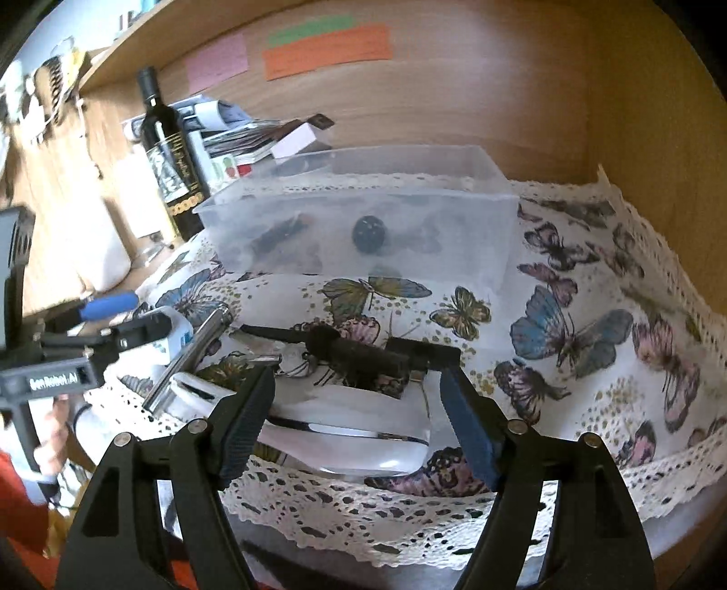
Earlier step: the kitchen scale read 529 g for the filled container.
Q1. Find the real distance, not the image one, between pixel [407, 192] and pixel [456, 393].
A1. 122mm.

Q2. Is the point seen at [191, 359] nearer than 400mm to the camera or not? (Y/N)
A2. Y.

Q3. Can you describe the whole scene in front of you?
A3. A surface against a wooden back panel is covered with a white cloth printed with butterflies and trimmed with lace. A translucent plastic bin sits toward the back, with a dark bottle and a stack of papers to its left, and several black, clear and metallic items lie in front of it. Two black gripper fingers reach in from the bottom, and another black mechanical device is visible at the left edge.

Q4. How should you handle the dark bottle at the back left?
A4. Grip it firmly around the body and keep it upright, since it may be glass and could break if dropped.

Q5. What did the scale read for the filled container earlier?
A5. The scale read 529 g.

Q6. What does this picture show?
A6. It shows a gripper reaching toward assorted items on a butterfly-print cloth with lace edging, with a clear plastic bin and a dark bottle behind them.

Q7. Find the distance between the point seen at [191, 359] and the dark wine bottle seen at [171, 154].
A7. 290mm.

